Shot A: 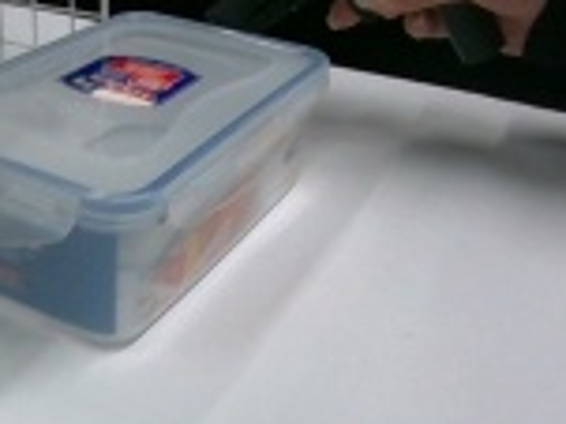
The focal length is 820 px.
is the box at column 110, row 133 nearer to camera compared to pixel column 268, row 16 Yes
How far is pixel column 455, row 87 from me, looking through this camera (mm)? 623 mm
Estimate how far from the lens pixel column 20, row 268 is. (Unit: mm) 305 mm
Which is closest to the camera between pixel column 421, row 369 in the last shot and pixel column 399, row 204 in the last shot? Pixel column 421, row 369 in the last shot
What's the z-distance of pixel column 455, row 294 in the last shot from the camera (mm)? 365 mm
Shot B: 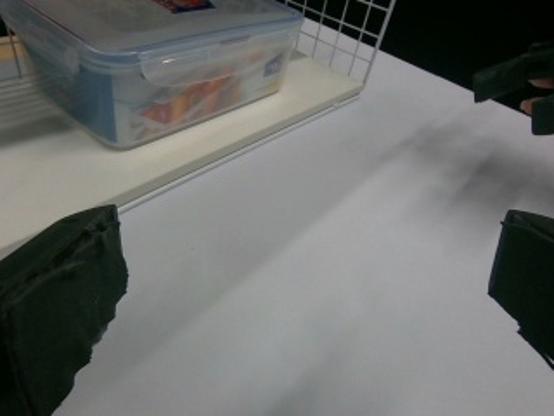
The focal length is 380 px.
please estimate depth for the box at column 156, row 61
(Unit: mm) 217 mm
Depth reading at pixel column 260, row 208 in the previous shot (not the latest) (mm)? 388 mm
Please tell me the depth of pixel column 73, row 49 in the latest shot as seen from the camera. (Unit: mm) 212 mm
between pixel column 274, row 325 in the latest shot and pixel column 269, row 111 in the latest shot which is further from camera Pixel column 269, row 111 in the latest shot
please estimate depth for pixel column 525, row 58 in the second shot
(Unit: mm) 291 mm
